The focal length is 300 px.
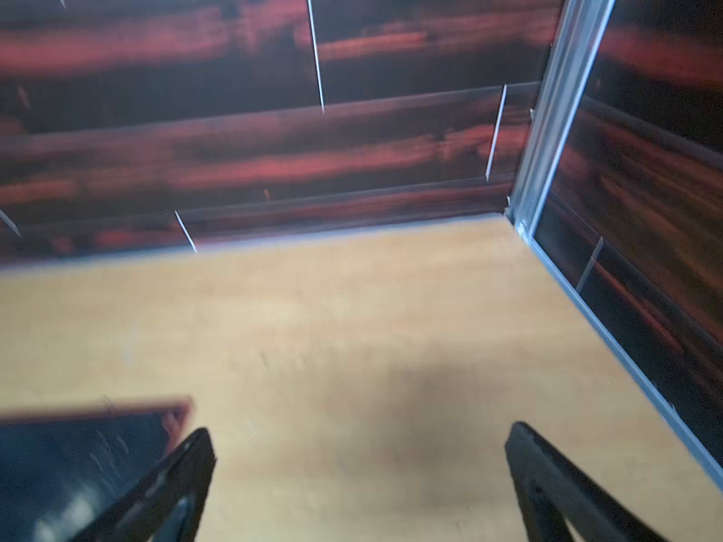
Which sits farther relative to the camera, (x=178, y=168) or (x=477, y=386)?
(x=178, y=168)

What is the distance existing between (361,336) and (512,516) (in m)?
0.17

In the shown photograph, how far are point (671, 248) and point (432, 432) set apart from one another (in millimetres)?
272

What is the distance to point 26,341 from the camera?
1.050 feet

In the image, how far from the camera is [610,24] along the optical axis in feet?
1.10

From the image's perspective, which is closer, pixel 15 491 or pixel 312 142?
pixel 15 491

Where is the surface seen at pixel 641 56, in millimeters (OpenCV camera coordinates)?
(274, -196, 310)

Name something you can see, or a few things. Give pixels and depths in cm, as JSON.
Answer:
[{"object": "red tablet", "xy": [55, 450], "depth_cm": 23.6}]

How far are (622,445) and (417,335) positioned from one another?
166 millimetres

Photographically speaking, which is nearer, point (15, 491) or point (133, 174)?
point (15, 491)

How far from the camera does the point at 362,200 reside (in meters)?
0.46

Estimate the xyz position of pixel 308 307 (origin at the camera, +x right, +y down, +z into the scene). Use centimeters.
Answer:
(-6.1, 3.9, 34.4)

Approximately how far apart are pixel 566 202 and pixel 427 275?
21.6cm

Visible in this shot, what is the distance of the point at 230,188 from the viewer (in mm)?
428

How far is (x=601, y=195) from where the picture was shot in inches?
14.42

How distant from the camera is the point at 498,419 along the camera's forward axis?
0.25 metres

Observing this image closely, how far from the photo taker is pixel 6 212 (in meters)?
0.41

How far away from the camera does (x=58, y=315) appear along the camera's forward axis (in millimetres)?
349
